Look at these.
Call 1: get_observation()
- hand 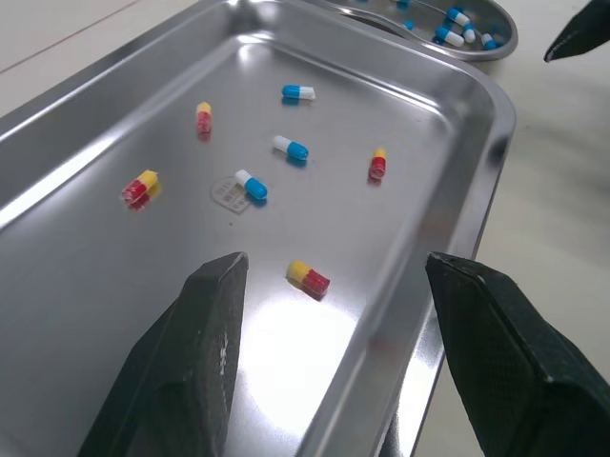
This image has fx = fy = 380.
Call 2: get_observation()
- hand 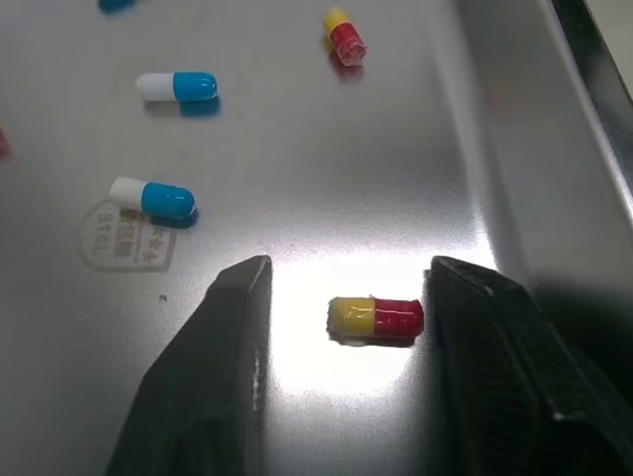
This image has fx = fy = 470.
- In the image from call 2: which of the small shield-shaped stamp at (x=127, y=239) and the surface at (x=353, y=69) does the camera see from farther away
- The surface at (x=353, y=69).
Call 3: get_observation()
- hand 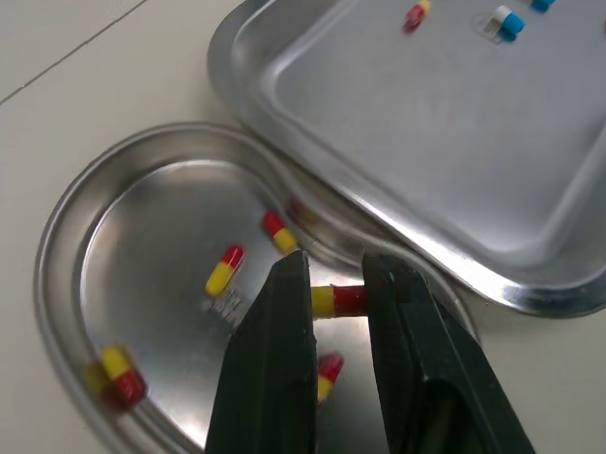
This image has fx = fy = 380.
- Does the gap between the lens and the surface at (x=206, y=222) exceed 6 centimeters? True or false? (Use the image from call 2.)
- True.
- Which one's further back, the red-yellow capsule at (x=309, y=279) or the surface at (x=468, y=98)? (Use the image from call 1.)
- The surface at (x=468, y=98).
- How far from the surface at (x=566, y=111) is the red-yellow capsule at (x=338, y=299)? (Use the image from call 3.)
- 19.1 centimeters.
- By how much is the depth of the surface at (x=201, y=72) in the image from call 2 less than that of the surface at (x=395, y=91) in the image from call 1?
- 13.3 centimeters.
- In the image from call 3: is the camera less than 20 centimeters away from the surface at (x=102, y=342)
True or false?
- True.
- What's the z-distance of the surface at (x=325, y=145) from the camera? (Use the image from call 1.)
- 22.0 centimeters.
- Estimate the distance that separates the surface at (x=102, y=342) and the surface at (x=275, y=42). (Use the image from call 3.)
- 17.6 centimeters.
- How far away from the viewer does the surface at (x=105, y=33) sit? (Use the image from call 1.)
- 27.2 centimeters.
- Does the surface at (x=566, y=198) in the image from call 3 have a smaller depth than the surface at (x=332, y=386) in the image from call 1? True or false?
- False.
